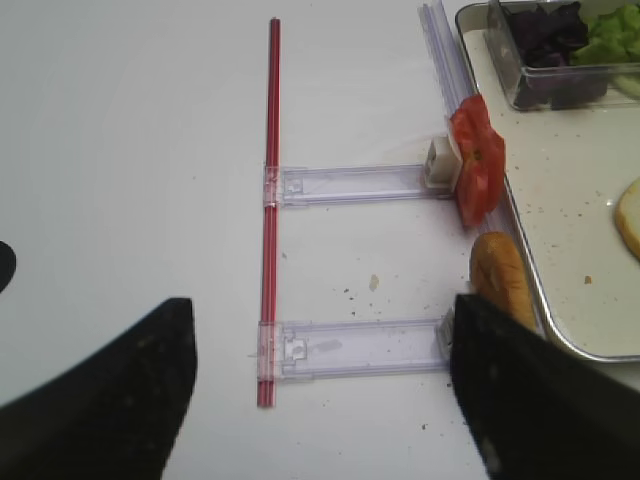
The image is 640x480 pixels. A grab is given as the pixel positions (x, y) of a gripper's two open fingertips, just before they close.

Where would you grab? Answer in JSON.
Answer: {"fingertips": [[415, 170], [510, 155]]}

